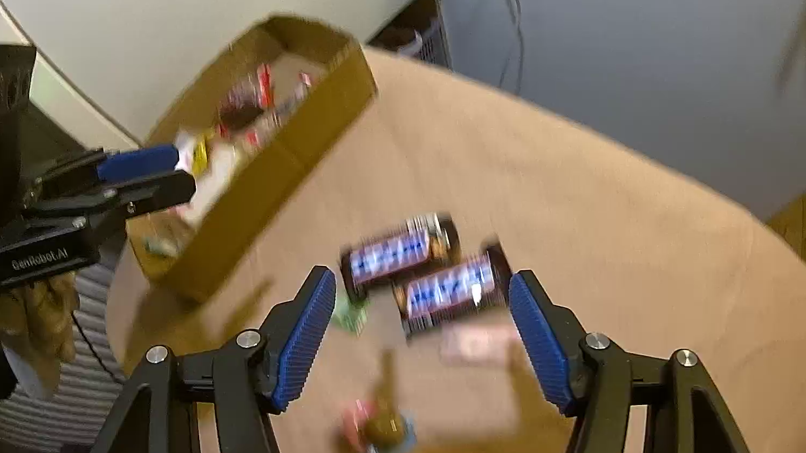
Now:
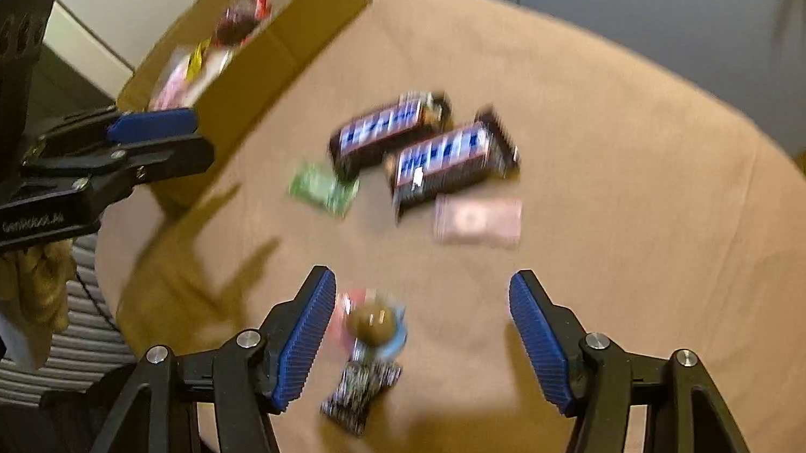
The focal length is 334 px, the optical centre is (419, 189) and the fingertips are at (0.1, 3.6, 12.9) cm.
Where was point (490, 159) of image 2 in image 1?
[494, 294]
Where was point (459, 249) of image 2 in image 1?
[464, 370]
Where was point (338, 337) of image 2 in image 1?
[354, 437]
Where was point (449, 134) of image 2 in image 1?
[455, 268]
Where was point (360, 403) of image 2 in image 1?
out of view
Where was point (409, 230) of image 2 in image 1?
[419, 351]
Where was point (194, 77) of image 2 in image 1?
[200, 172]
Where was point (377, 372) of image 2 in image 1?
out of view
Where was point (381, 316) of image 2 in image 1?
[392, 425]
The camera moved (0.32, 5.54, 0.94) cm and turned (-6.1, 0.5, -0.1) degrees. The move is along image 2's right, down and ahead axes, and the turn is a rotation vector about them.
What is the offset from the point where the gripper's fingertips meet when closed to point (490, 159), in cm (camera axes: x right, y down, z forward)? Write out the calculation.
Same point in image 1: (494, 294)
Lens distortion: small
Corrected for the turn = (494, 294) rotated by (6.1, -0.5, 0.1) degrees = (489, 256)
Parallax in y = 256 - 159 = 97 px
Pixels from centre = 256 - 189 = 67 px
Depth = (focal length · move down - pixels from centre · move ahead) / parallax = (334 · 5.54 - 67 · 0.94) / 97 = (1850.36 - 62.98) / 97 = 1787.38 / 97 = 18.4 cm
Right of the camera = (x - centre x) · depth / focal length = (490 - 419) · 18.4 / 334 = 3.9 cm
Down from the camera = (y - centre y) · depth / focal length = (159 - 189) · 18.4 / 334 = -1.7 cm
From the fingertips = (right, down, depth) - fingertips = (3.9, -1.7, 18.4) - (0.1, 3.6, 12.9) = (3.8, -5.3, 5.5) cm
Is that point where the fingertips would close? no
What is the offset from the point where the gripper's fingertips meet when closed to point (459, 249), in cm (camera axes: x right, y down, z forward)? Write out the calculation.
Same point in image 1: (464, 370)
Lens distortion: too large to triangulate
Depth ≈ 17.8 cm
Right of the camera = (x - centre x) · depth / focal length = (459 - 419) · 17.8 / 334 = 2.1 cm
Down from the camera = (y - centre y) · depth / focal length = (249 - 189) · 17.8 / 334 = 3.2 cm
From the fingertips = (right, down, depth) - fingertips = (2.1, 3.2, 17.8) - (0.1, 3.6, 12.9) = (2.0, -0.4, 4.9) cm
Is that point where the fingertips would close? no
